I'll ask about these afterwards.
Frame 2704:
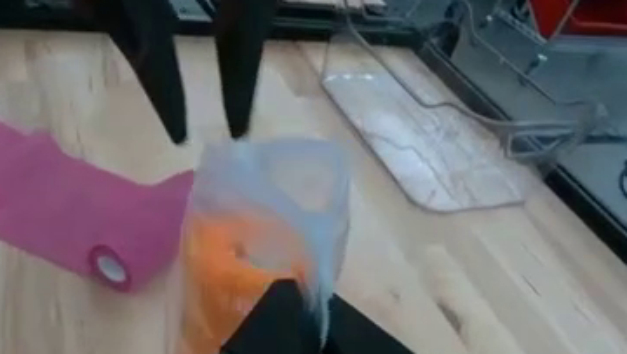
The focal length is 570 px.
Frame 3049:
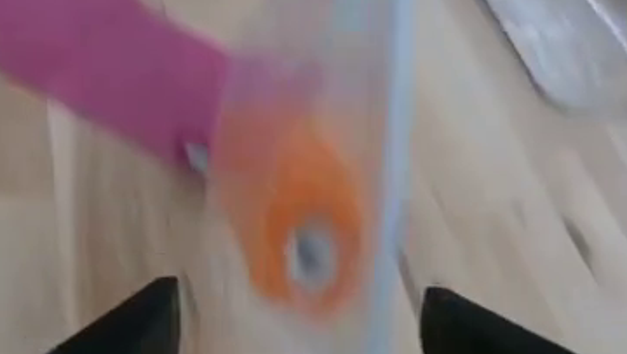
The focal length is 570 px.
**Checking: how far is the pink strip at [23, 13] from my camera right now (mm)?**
About 336 millimetres

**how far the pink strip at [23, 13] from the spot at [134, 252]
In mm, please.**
About 175 millimetres

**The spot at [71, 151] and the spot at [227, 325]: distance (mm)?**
About 127 millimetres

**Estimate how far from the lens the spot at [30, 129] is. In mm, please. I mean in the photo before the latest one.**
About 443 millimetres

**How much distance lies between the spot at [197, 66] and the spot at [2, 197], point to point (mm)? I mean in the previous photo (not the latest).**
About 267 millimetres

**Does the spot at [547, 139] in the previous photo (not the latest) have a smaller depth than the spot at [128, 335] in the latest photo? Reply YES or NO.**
NO

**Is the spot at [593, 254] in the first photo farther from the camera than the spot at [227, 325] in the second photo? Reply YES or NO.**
YES

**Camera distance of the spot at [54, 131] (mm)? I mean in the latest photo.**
About 299 millimetres

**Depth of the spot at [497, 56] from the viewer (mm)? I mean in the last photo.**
About 463 millimetres

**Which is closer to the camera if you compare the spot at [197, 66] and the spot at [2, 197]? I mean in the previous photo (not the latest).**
The spot at [2, 197]

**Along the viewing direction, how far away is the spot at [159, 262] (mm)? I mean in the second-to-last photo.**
About 381 millimetres

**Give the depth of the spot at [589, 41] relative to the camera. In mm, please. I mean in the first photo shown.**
About 3125 millimetres

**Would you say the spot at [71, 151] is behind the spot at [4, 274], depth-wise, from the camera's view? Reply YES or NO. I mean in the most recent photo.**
YES

